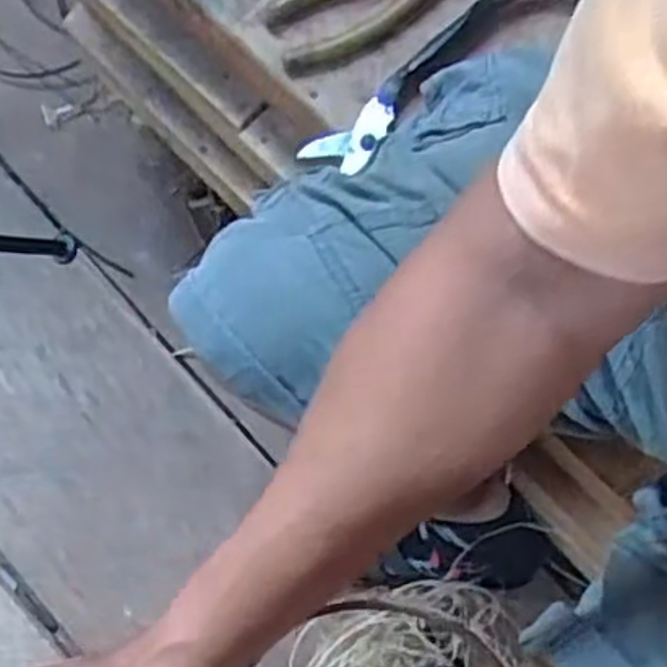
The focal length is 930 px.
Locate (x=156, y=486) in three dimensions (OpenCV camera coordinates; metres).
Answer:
(-0.171, 0.147, 0.874)

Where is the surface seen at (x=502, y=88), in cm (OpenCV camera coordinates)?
(9.4, -13.6, 55.4)

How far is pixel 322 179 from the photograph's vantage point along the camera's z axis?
1.774ft

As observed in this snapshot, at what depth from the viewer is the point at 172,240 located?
971 mm

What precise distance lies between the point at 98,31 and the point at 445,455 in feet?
1.886

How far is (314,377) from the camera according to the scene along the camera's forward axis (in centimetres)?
53.5

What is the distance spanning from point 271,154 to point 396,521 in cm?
40.2

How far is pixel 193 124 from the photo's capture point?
76.7 cm

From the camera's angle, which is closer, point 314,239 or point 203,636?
point 203,636

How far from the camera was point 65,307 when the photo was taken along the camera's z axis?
0.930 metres

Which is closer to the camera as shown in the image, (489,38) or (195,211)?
(489,38)

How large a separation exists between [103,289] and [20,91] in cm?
24.8

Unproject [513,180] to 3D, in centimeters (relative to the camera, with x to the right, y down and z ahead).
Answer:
(5.9, -5.0, 32.6)

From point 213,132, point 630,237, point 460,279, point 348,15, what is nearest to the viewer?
point 630,237

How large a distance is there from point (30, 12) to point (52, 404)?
0.442 m

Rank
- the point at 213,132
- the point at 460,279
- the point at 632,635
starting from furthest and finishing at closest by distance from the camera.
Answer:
the point at 213,132 → the point at 632,635 → the point at 460,279

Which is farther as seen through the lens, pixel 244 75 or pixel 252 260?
pixel 244 75

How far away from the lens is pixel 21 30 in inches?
40.52

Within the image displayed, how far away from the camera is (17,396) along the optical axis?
913 millimetres

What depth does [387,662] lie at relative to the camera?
0.793 m

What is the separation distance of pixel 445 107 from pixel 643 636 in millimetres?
314

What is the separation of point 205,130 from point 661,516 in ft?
1.500

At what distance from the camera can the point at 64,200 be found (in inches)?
38.45
